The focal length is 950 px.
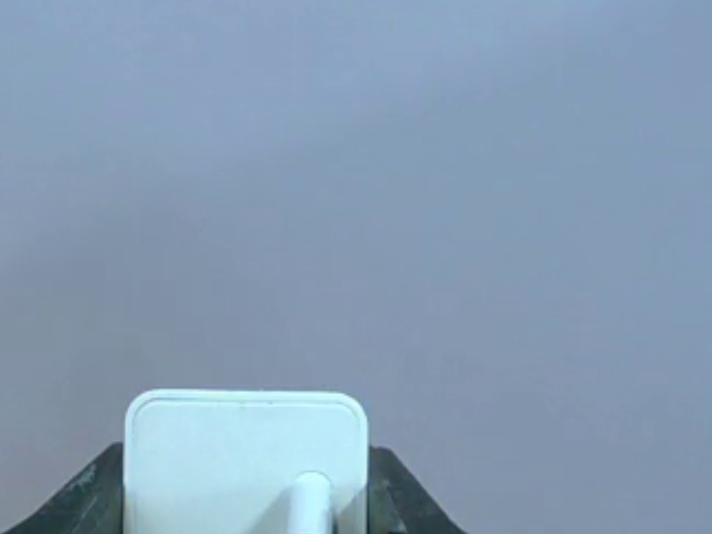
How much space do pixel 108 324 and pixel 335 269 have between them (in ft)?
0.425

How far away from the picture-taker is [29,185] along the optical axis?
1.548 ft

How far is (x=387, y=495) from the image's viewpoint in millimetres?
117

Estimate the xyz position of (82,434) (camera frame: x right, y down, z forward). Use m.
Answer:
(-0.163, 0.099, 0.546)

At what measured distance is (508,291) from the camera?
0.487 meters

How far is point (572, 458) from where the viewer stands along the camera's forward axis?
1.756 feet

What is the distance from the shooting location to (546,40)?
427 millimetres

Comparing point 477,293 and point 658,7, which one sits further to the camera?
point 477,293

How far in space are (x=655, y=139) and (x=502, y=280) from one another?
9.8 cm

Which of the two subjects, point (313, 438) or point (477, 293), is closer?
point (313, 438)

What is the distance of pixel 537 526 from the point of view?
56.1 cm

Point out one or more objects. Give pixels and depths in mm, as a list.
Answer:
- white plug (247, 515): 117 mm

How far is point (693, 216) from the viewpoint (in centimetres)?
46.2

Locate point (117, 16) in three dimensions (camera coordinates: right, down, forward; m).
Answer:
(-0.109, -0.113, 0.431)

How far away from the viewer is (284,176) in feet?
1.519

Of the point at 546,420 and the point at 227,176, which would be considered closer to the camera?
the point at 227,176

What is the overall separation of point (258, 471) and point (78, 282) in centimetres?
40.3

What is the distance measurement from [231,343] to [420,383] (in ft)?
0.345
